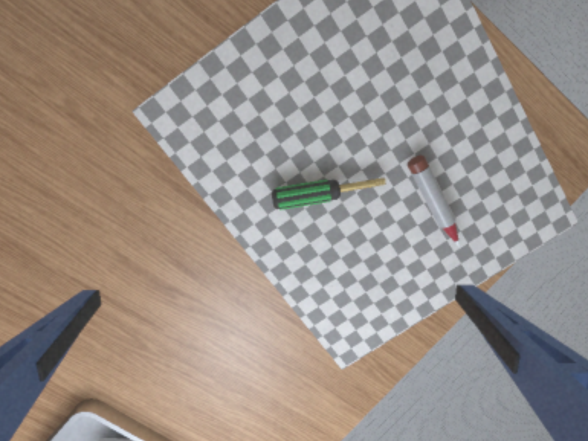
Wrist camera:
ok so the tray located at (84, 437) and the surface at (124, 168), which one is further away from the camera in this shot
the tray located at (84, 437)
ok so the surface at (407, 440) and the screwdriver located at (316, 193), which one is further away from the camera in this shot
the surface at (407, 440)
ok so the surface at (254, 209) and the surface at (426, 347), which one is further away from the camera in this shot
the surface at (426, 347)
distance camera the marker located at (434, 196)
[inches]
17in
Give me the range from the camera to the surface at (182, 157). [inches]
16in
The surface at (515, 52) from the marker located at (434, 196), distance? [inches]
6in
